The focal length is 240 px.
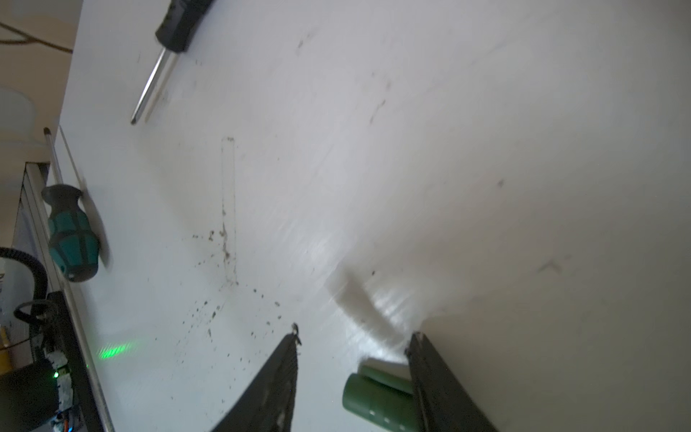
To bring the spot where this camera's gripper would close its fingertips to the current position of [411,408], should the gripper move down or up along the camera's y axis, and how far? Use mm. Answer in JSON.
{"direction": "down", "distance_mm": 21}

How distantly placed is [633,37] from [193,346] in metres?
0.258

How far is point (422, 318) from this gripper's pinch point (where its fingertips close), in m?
0.030

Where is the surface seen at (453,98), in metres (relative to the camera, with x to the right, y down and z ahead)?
(0.035, -0.037, 0.086)

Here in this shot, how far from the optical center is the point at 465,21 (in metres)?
0.083

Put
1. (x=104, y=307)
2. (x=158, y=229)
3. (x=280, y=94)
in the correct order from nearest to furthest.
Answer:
(x=280, y=94)
(x=158, y=229)
(x=104, y=307)

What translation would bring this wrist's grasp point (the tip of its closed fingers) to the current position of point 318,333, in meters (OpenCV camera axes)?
(-0.017, 0.007, 0.026)

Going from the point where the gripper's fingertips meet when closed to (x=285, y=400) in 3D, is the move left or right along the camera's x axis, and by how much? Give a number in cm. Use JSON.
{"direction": "left", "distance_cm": 2.3}

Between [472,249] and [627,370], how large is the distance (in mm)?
50

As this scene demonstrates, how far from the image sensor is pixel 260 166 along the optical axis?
5.22 inches

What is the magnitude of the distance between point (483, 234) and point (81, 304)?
16.95 inches

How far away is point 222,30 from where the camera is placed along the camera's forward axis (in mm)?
145

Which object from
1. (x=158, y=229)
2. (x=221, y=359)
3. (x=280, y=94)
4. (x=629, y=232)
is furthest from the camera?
(x=158, y=229)

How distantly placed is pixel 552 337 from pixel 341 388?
9.0cm

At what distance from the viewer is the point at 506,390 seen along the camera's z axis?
0.083 metres

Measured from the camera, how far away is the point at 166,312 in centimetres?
18.9

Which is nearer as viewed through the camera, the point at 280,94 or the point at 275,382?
the point at 275,382

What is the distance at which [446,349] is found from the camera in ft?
0.301

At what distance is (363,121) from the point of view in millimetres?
102

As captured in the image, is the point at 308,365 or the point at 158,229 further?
the point at 158,229

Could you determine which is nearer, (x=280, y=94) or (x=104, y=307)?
(x=280, y=94)

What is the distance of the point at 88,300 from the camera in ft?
0.897

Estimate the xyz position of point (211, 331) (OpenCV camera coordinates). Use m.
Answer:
(-0.096, 0.077, 0.162)

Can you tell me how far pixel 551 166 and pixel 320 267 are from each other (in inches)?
3.79

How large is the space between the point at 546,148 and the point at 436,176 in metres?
0.033

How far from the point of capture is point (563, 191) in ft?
0.241

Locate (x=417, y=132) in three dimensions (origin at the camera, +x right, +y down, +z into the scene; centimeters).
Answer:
(2.4, -2.7, 9.2)
